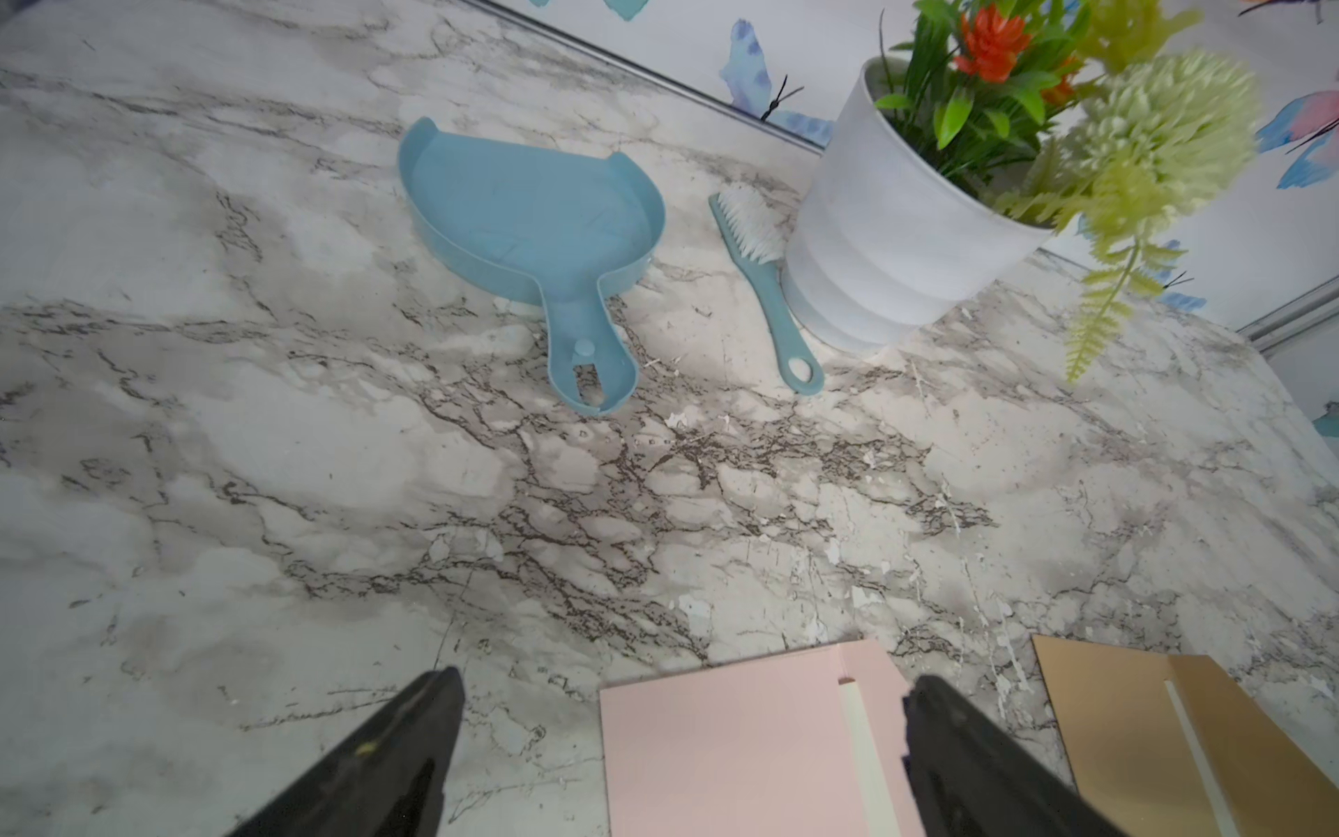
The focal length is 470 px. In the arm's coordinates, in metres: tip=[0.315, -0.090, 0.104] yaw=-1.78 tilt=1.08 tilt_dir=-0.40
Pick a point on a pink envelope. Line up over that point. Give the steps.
Pink envelope: at (727, 745)
Spot straight below the gripper: (587, 720)
Offset right in the image ≈ 0.054 m
Offset up in the image ≈ -0.007 m
Image right, in the arm's axes = (cos(yaw), sin(yaw)) = (cos(-1.78), sin(-1.78)) = (-0.208, -0.978)
Image up, in the arm's axes = (-sin(yaw), cos(yaw)) = (0.978, -0.208)
Move = offset right * image right + offset up * image up = 0.054 * (-0.208, -0.978) + (-0.007) * (0.978, -0.208) = (-0.018, -0.051) m
Target = tip + move = (0.315, -0.090) + (-0.018, -0.051) = (0.297, -0.141) m
Length of the move = sqrt((-0.018)^2 + (-0.051)^2) = 0.054 m
Lined up before the move (within 0.02 m)? 0.054 >= 0.02, so no
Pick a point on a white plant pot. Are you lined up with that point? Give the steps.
White plant pot: at (899, 245)
Spot straight below the gripper: (587, 720)
Offset right in the image ≈ 0.115 m
Offset up in the image ≈ 0.184 m
Image right, in the arm's axes = (cos(yaw), sin(yaw)) = (cos(-1.78), sin(-1.78)) = (-0.208, -0.978)
Image up, in the arm's axes = (-sin(yaw), cos(yaw)) = (0.978, -0.208)
Move = offset right * image right + offset up * image up = 0.115 * (-0.208, -0.978) + 0.184 * (0.978, -0.208) = (0.156, -0.151) m
Target = tip + move = (0.315, -0.090) + (0.156, -0.151) = (0.471, -0.241) m
Length of the move = sqrt(0.156^2 + (-0.151)^2) = 0.217 m
Lined up (within 0.02 m)? 0.217 >= 0.02, so no
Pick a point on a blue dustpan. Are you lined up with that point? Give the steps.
Blue dustpan: at (546, 224)
Spot straight below the gripper: (587, 720)
Offset right in the image ≈ -0.050 m
Offset up in the image ≈ 0.221 m
Image right, in the arm's axes = (cos(yaw), sin(yaw)) = (cos(-1.78), sin(-1.78)) = (-0.208, -0.978)
Image up, in the arm's axes = (-sin(yaw), cos(yaw)) = (0.978, -0.208)
Move = offset right * image right + offset up * image up = -0.050 * (-0.208, -0.978) + 0.221 * (0.978, -0.208) = (0.227, 0.003) m
Target = tip + move = (0.315, -0.090) + (0.227, 0.003) = (0.542, -0.087) m
Length of the move = sqrt(0.227^2 + 0.003^2) = 0.227 m
Lined up (within 0.02 m)? 0.227 >= 0.02, so no
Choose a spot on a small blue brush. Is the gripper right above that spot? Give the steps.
Small blue brush: at (746, 219)
Spot straight below the gripper: (587, 720)
Offset right in the image ≈ 0.076 m
Offset up in the image ≈ 0.279 m
Image right, in the arm's axes = (cos(yaw), sin(yaw)) = (cos(-1.78), sin(-1.78)) = (-0.208, -0.978)
Image up, in the arm's axes = (-sin(yaw), cos(yaw)) = (0.978, -0.208)
Move = offset right * image right + offset up * image up = 0.076 * (-0.208, -0.978) + 0.279 * (0.978, -0.208) = (0.257, -0.132) m
Target = tip + move = (0.315, -0.090) + (0.257, -0.132) = (0.572, -0.222) m
Length of the move = sqrt(0.257^2 + (-0.132)^2) = 0.289 m
Lined up (within 0.02 m)? 0.289 >= 0.02, so no
